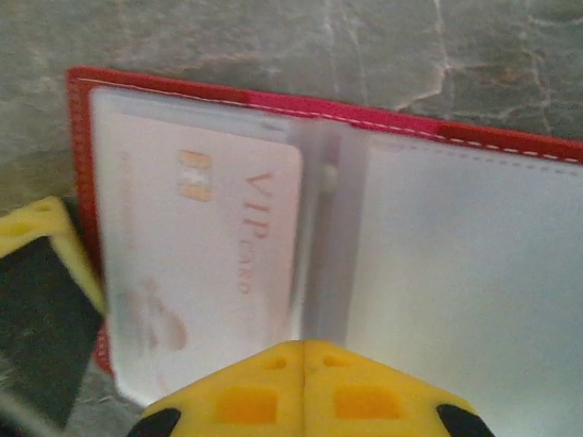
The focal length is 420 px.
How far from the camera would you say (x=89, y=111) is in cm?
12.2

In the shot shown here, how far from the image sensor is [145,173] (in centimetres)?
11.1

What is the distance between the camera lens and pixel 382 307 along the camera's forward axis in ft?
0.308

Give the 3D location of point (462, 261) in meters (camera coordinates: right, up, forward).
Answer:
(0.034, -0.008, 0.082)

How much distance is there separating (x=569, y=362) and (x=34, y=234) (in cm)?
12.9

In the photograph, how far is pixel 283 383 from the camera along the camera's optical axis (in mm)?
73

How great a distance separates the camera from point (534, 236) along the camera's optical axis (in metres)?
0.075

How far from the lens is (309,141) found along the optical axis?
90 millimetres

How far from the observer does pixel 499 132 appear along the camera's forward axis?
0.244 ft

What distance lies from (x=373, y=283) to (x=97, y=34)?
99 mm

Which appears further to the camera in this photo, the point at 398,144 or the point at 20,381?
the point at 20,381

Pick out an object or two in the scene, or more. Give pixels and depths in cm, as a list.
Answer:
- red card holder (417, 124): 8.0 cm
- pale card marked VIP (210, 250): 10.8 cm

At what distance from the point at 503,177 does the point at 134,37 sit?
0.313ft

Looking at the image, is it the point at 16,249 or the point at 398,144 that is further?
the point at 16,249

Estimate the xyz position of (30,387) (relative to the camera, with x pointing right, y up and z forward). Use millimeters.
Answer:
(-65, -42, 107)

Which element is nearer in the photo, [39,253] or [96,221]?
[39,253]

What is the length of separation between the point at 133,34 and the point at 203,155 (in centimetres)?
3.9

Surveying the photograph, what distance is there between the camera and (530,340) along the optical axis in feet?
0.267
